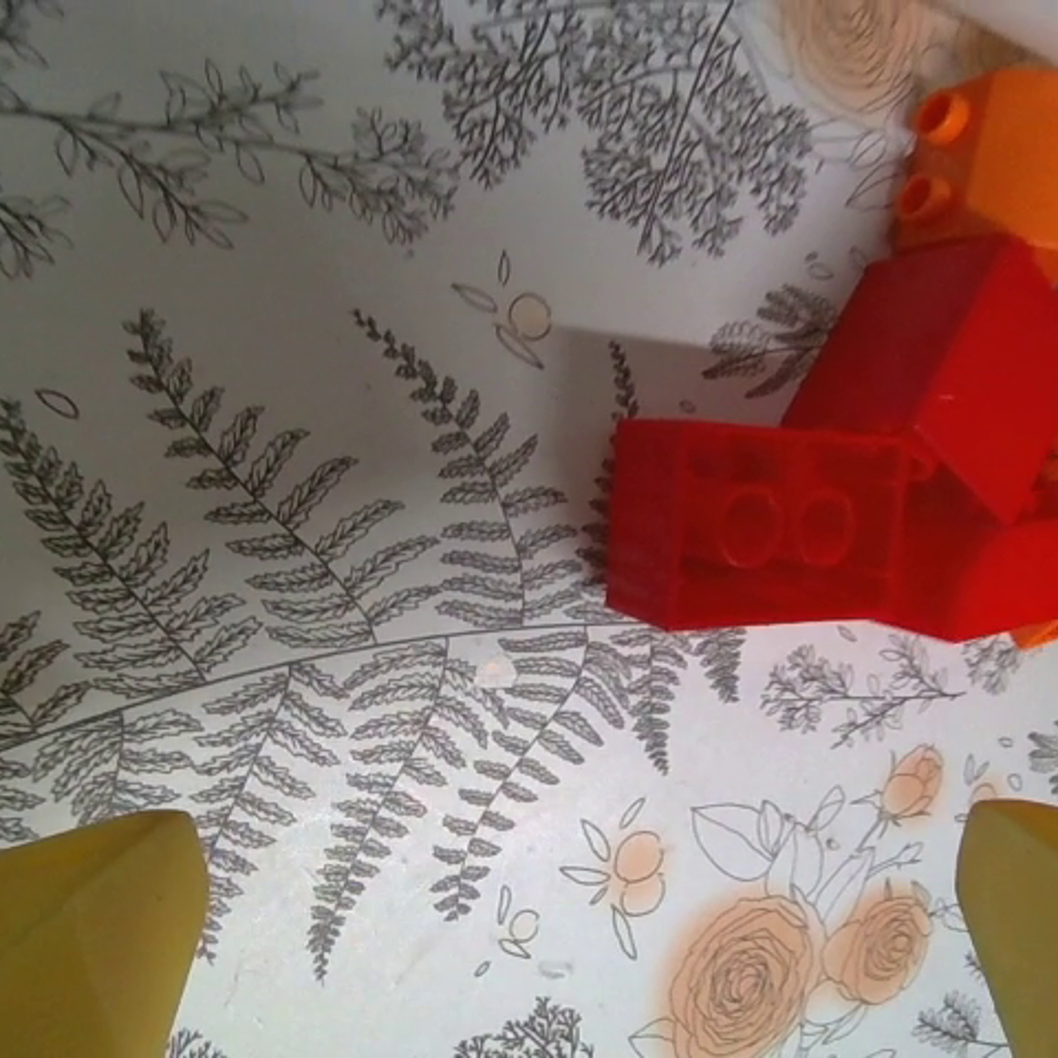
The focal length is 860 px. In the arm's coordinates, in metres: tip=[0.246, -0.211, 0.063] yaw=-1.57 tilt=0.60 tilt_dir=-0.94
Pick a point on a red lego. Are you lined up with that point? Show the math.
Red lego: at (768, 530)
Where the gripper would land if it went straight down: (428, 715)
Error right in the image ≈ 0.049 m
Error up in the image ≈ 0.028 m
Image right, in the arm's axes = (cos(yaw), sin(yaw)) = (cos(-1.57), sin(-1.57)) = (0.001, -1.000)
Image up, in the arm's axes = (-sin(yaw), cos(yaw)) = (1.000, 0.001)
Move = error right * image right + error up * image up = 0.049 * (0.001, -1.000) + 0.028 * (1.000, 0.001) = (0.028, -0.049) m
Goal = tip + move = (0.246, -0.211) + (0.028, -0.049) = (0.274, -0.260) m
Distance to move = sqrt(0.028^2 + (-0.049)^2) = 0.056 m
Lined up (within 0.02 m)? 0.056 >= 0.02, so no
